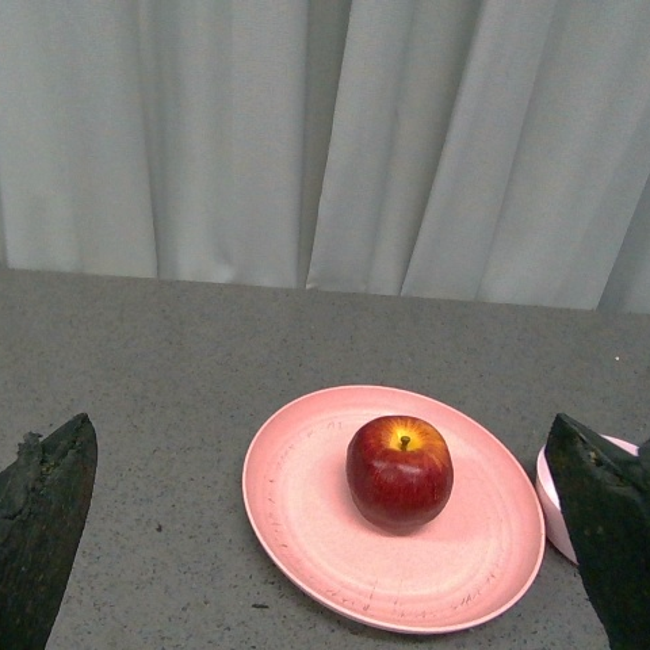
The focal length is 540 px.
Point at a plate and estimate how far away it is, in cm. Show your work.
Location: (448, 576)
Opposite edges: (245, 460), (540, 558)
Span in the image = √((540 - 245)² + (558 - 460)²) = 311 px
Real span ≈ 22.1 cm
Depth = focal length · real span / span in the image = 540 · 22.1 / 311 = 38.4 cm
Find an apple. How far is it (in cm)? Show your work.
Location: (397, 461)
Opposite edges: (381, 418), (417, 527)
Span in the image = √((417 - 381)² + (527 - 418)²) = 115 px
Real span ≈ 8.0 cm
Depth = focal length · real span / span in the image = 540 · 8.0 / 115 = 37.6 cm
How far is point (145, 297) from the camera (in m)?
0.68
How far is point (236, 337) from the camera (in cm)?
61.8
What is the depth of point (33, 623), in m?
0.08
